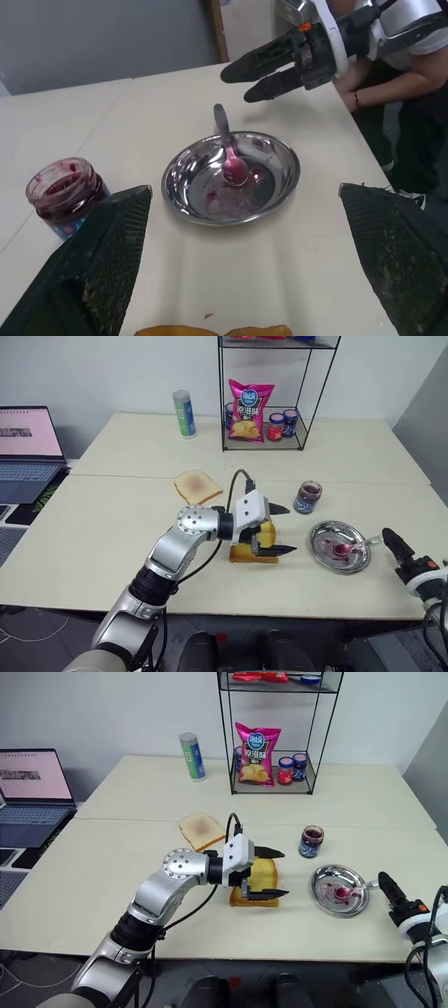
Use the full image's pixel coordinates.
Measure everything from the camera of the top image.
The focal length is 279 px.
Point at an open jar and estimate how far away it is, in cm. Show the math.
Location: (63, 193)
Edges: (40, 217), (92, 167)
Apparent size = sqrt((92 - 40)**2 + (217 - 167)**2) = 72 px
True size ~ 5.6 cm
Depth = focal length * true size / apparent size = 279 * 5.6 / 72 = 21.7 cm
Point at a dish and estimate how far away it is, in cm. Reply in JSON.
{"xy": [280, 175], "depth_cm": 28.3}
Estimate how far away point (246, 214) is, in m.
0.263
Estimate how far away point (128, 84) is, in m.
0.609
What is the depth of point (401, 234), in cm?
6.8
